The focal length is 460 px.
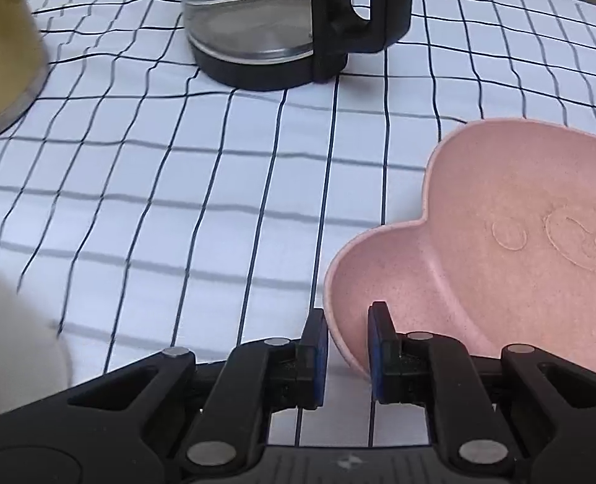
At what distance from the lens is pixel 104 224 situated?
0.285 meters

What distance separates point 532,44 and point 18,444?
1.508 ft

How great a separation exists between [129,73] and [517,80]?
1.074 feet

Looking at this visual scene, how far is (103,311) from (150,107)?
0.159 m

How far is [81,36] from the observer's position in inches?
14.86

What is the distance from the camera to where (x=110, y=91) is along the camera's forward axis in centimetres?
34.0

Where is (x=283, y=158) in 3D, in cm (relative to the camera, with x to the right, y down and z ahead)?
(-1.0, -5.5, 30.6)

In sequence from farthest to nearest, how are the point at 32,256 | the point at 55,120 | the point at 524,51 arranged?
the point at 524,51
the point at 55,120
the point at 32,256

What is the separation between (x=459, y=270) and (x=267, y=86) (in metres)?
0.220

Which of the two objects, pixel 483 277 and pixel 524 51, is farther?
pixel 524 51

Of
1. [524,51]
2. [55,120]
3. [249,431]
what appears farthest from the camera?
[524,51]

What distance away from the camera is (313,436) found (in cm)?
22.6

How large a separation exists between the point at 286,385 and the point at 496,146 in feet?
0.543

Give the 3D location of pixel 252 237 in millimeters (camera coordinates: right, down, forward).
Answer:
(-27, -3, 279)

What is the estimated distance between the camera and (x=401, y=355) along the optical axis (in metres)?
0.102

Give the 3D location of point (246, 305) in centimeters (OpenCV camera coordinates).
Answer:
(-2.9, 3.6, 26.0)

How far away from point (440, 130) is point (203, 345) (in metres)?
0.218

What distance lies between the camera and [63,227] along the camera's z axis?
0.285 metres

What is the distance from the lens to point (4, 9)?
27.8 centimetres

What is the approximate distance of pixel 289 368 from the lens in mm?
102

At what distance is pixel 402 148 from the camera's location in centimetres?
30.8

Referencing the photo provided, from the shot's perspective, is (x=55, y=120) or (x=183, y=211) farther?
(x=55, y=120)

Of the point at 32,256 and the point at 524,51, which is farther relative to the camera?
the point at 524,51
